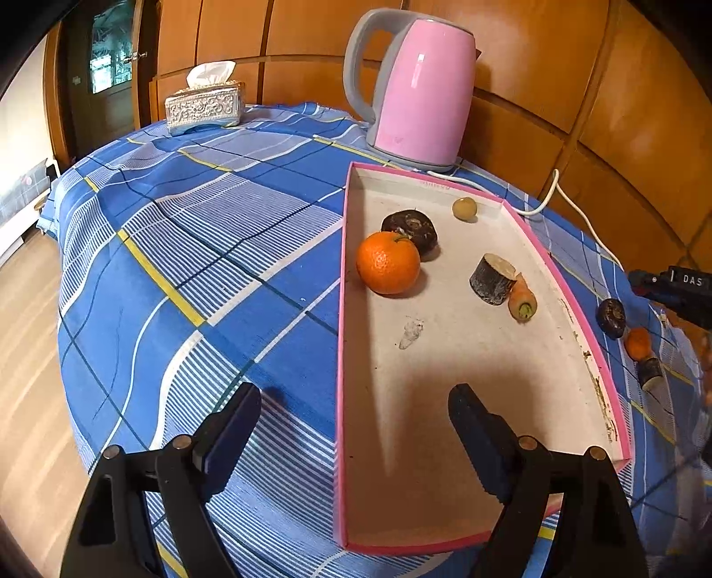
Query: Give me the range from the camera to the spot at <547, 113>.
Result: 30.6 cm
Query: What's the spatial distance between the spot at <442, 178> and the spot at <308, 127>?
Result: 27.9 cm
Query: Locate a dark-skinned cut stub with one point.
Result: <492, 279>
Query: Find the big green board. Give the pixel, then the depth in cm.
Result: no big green board in view
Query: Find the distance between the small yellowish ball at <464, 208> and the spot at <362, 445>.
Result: 24.7 cm
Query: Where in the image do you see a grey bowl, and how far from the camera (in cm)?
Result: can't see any grey bowl
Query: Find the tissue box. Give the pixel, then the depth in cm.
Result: <205, 109>, 38.9 cm
